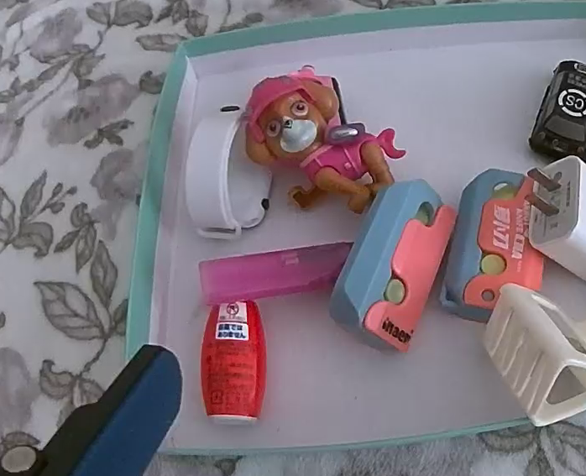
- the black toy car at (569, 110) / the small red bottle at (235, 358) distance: 8 in.
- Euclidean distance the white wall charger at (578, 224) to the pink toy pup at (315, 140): 5 in.
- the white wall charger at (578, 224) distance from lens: 7 in.
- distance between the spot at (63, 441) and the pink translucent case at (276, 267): 6 in.
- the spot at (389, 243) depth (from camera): 8 in.
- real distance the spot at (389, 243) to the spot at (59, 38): 14 in.
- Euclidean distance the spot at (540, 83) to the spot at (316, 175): 6 in.
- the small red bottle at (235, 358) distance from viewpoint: 8 in.
